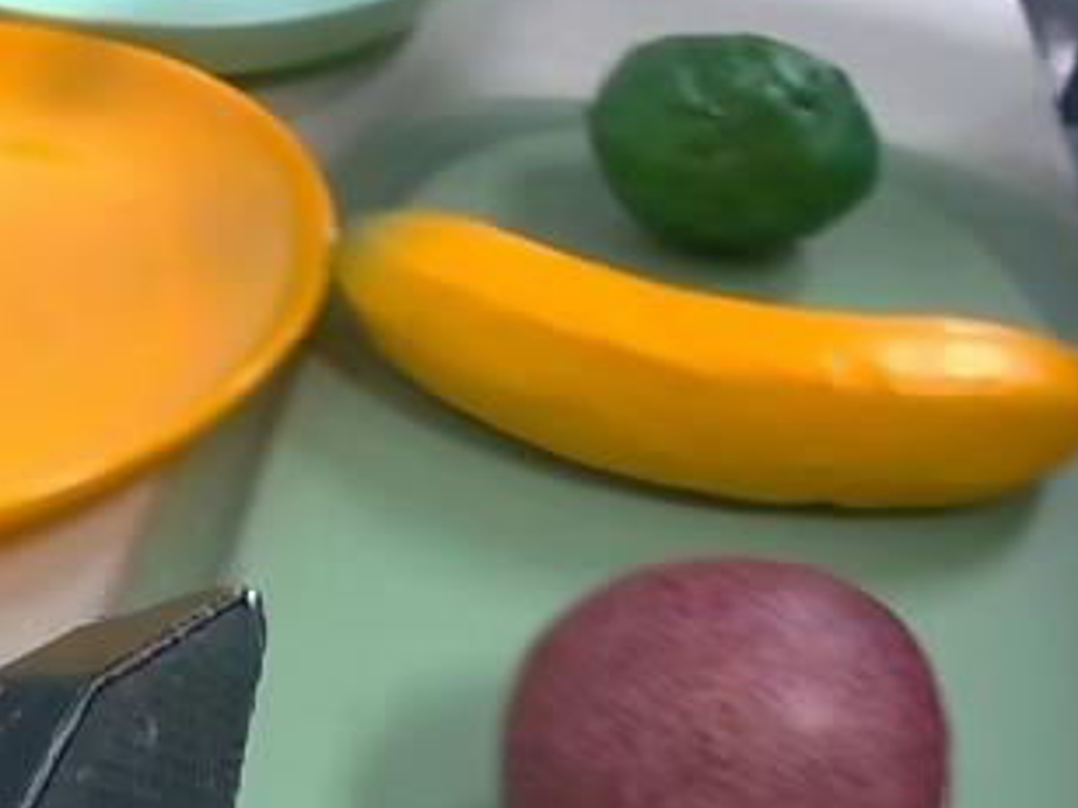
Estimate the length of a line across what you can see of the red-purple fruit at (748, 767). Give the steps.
Physical size: about 5.7 cm
Endpoints: (505, 767), (946, 767)
Size in pixels = 946 - 505 = 441 px
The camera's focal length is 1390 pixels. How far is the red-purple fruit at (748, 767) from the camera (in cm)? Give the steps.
Depth = focal length * physical size / size in pixels = 1390 * 5.7 / 441 = 18.0 cm
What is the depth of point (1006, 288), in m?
0.353
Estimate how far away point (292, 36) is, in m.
0.381
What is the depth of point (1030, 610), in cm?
26.6
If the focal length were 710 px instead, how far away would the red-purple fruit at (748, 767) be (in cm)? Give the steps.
Depth = focal length * physical size / size in pixels = 710 * 5.7 / 441 = 9.2 cm
